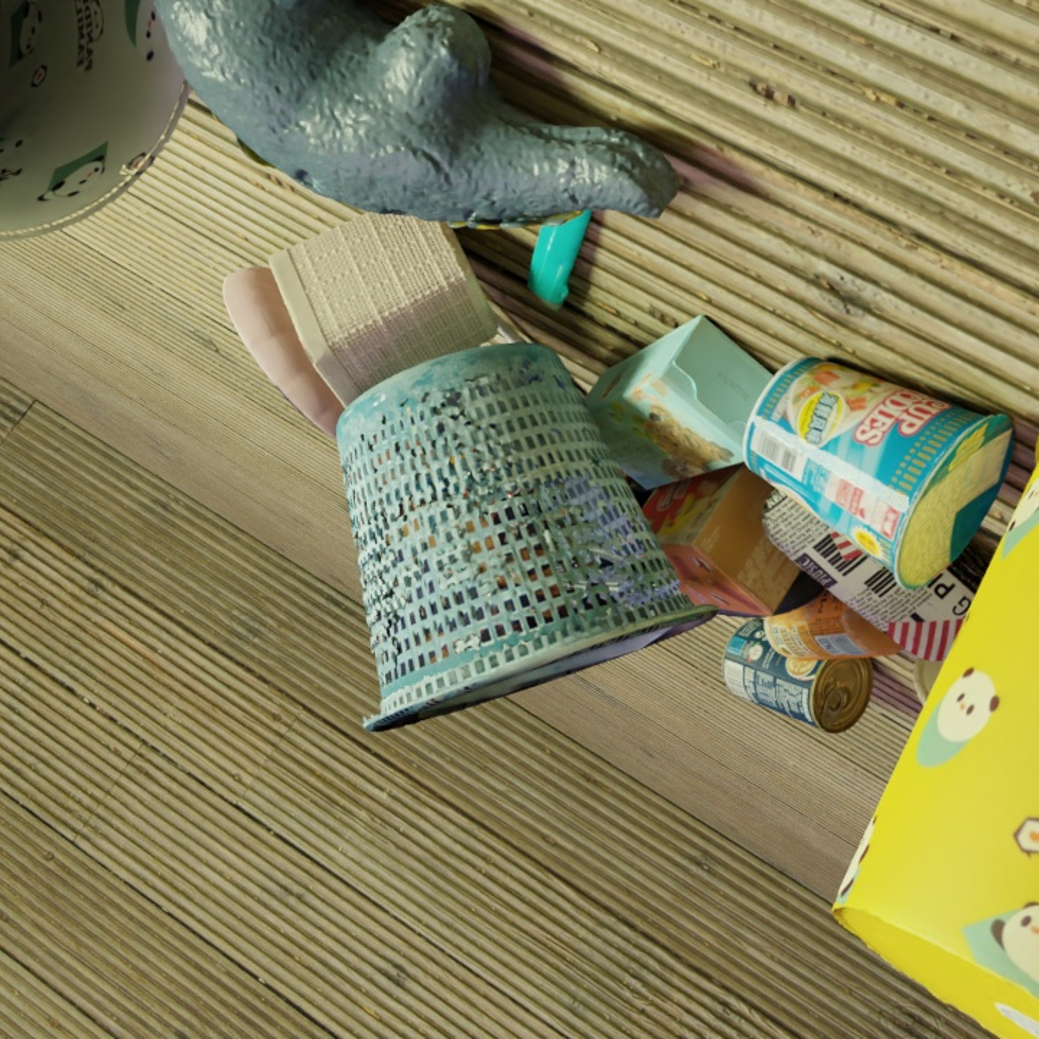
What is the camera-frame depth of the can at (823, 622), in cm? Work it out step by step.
Edge pixels: (766, 638), (884, 633)
Real span across the view ≈ 8.8 cm
Span in pixels = √((884 - 766)² + (638 - 633)²) = 118 px
Focal length ≈ 1320 px
Distance = focal length × real span / span in pixels = 1320 × 8.8 / 118 = 98.4 cm
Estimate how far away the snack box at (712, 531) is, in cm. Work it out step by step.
Edge pixels: (705, 473), (755, 616)
Real span across the view ≈ 10.1 cm
Span in pixels = √((755 - 705)² + (616 - 473)²) = 151 px
Distance = focal length × real span / span in pixels = 1320 × 10.1 / 151 = 88.3 cm
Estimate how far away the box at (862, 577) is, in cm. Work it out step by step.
Edge pixels: (763, 516), (986, 567)
Real span across the view ≈ 13.8 cm
Span in pixels = √((986 - 763)² + (567 - 516)²) = 229 px
Distance = focal length × real span / span in pixels = 1320 × 13.8 / 229 = 79.5 cm
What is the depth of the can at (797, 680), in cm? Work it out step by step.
Edge pixels: (725, 649), (869, 701)
Real span across the view ≈ 13.2 cm
Span in pixels = √((869 - 725)² + (701 - 649)²) = 153 px
Distance = focal length × real span / span in pixels = 1320 × 13.2 / 153 = 113.9 cm
